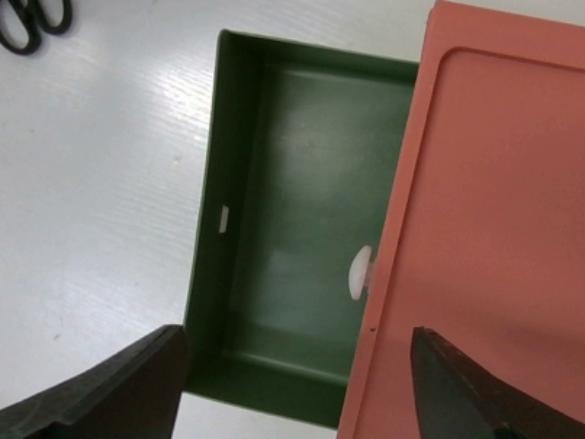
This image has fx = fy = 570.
Distance from camera: which is greater, the spot at pixel <301, 189> or the spot at pixel <28, 103>?
Options: the spot at pixel <301, 189> | the spot at pixel <28, 103>
Answer: the spot at pixel <28, 103>
Distance from camera: which is greater, the spot at pixel <443, 356> or the spot at pixel <97, 22>?
Options: the spot at pixel <97, 22> | the spot at pixel <443, 356>
Answer: the spot at pixel <97, 22>
Distance from camera: which is greater, the spot at pixel <96, 102> or the spot at pixel <74, 385>?
Options: the spot at pixel <74, 385> | the spot at pixel <96, 102>
Answer: the spot at pixel <96, 102>
What's the camera's distance to the spot at pixel <482, 204>?
Options: 18.1 centimetres | 37.8 centimetres
Answer: 18.1 centimetres
Give the 3D distance separating the spot at pixel <482, 204> and the spot at pixel <96, 102>.
Options: 33.4 centimetres | 57.1 centimetres
Answer: 33.4 centimetres
